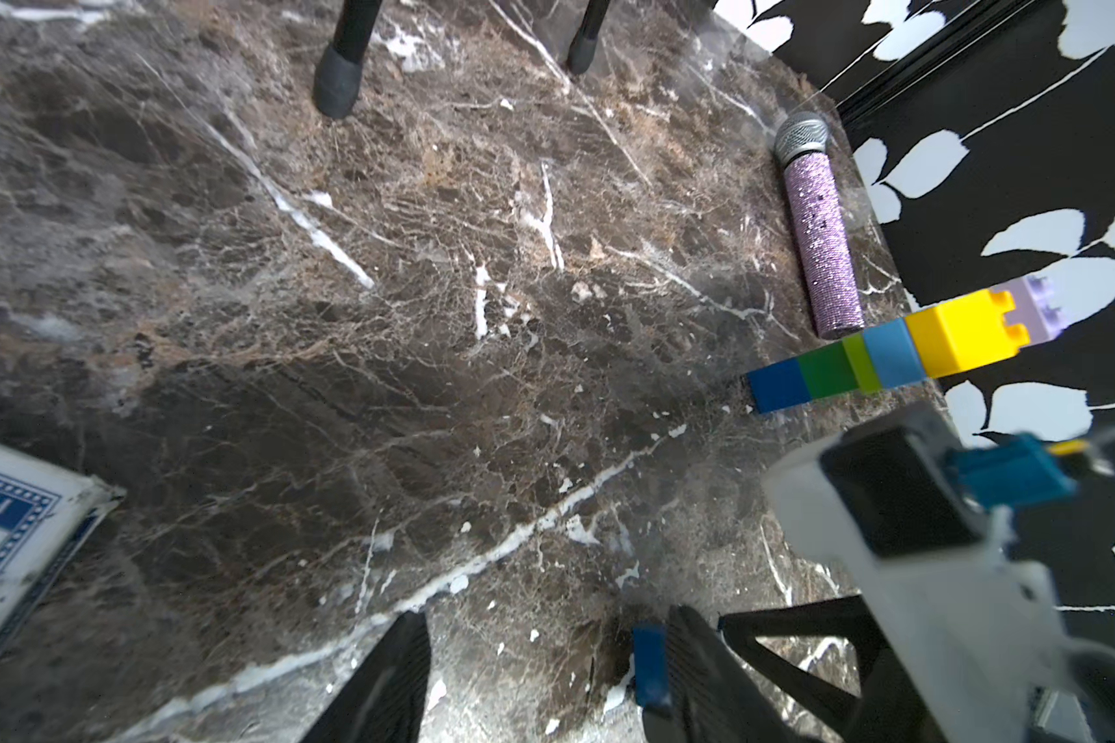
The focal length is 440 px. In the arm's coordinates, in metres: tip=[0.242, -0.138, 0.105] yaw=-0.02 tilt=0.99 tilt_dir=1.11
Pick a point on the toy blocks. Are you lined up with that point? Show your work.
Toy blocks: pixel (872, 351)
Spot straight below the gripper: (409, 602)
Offset right in the image ≈ 0.205 m
Offset up in the image ≈ 0.111 m
Image right, in the arm's axes = (cos(yaw), sin(yaw)) = (cos(-0.02), sin(-0.02)) = (1.000, -0.020)
Image up, in the arm's axes = (-sin(yaw), cos(yaw)) = (0.020, 1.000)
Move = offset right × image right + offset up × image up = 0.205 × (1.000, -0.020) + 0.111 × (0.020, 1.000) = (0.207, 0.107) m
New position = tip + move = (0.242, -0.138) + (0.207, 0.107) = (0.449, -0.031) m
Distance to move = √(0.207² + 0.107²) = 0.233 m
Lined up (within 0.02 m)? 0.233 ≥ 0.02, so no
